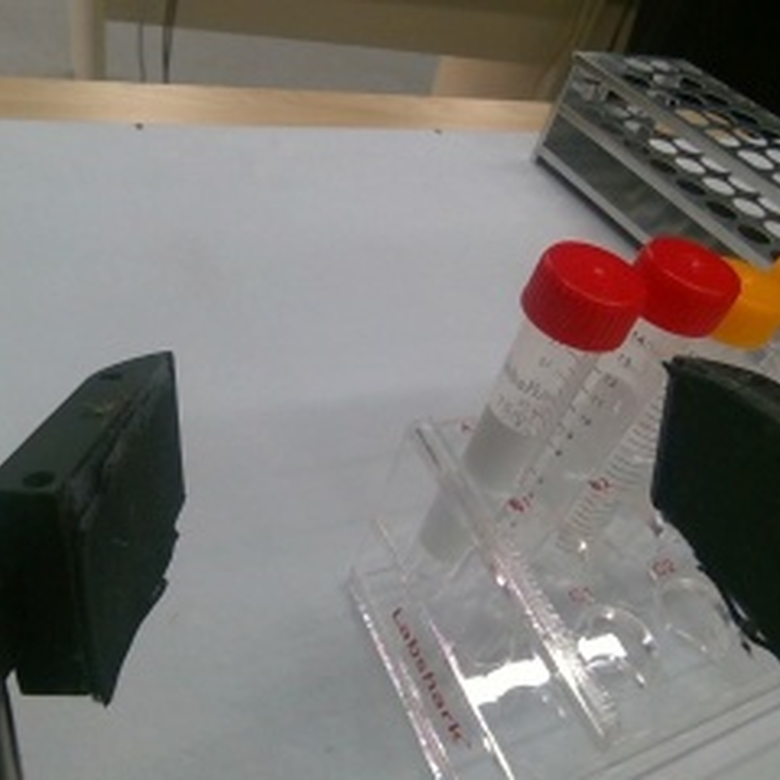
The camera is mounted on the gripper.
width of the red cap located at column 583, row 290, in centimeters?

About 2.0 centimeters across.

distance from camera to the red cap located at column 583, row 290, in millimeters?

Somewhere near 125 millimeters.

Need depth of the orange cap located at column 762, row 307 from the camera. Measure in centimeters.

It's 15.0 centimeters away.

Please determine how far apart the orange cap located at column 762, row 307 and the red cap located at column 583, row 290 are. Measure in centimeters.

Estimated: 5.3 centimeters.

